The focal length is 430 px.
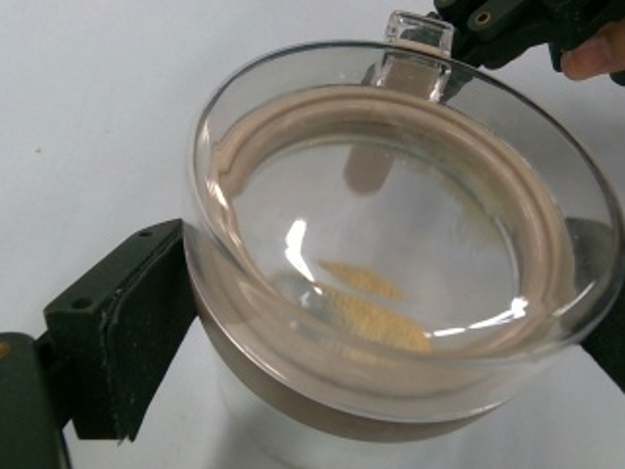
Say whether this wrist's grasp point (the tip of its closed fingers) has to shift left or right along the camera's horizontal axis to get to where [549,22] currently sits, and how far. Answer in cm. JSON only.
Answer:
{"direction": "right", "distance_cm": 5.8}

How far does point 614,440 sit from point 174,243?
0.573 ft

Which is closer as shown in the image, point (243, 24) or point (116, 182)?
point (116, 182)

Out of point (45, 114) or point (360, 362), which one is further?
point (45, 114)

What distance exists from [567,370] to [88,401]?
0.174m

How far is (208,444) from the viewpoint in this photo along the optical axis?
141mm

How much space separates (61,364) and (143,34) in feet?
0.807

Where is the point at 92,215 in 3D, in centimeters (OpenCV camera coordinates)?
(-9.4, -0.8, 18.5)

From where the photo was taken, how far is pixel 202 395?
149 millimetres

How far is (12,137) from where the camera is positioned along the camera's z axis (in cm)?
20.4

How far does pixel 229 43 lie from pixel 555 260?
24.1 cm

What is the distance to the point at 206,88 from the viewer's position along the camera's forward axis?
0.237 m

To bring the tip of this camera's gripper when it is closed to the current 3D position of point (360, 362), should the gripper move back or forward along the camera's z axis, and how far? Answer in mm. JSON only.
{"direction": "back", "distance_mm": 47}

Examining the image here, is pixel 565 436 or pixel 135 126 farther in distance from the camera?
pixel 135 126

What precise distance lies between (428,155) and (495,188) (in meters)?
0.016

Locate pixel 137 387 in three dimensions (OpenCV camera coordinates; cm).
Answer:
(-3.1, 2.7, 7.5)

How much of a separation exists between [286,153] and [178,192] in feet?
0.393

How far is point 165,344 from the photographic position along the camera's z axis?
0.085 metres

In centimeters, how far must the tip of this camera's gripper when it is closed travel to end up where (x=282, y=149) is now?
3.6

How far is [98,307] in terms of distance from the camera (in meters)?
0.066

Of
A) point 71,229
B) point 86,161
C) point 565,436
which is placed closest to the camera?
point 565,436

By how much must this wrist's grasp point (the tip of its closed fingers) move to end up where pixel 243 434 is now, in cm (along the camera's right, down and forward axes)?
(-3.8, 6.6, 3.3)

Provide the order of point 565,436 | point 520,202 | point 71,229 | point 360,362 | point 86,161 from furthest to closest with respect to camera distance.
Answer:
point 86,161, point 71,229, point 565,436, point 520,202, point 360,362

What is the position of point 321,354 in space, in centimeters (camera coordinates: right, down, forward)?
(0.1, 1.8, 6.4)

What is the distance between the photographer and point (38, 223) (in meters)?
0.180

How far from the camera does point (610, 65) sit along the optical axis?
0.463 feet

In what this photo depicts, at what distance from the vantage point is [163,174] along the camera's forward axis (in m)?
0.201
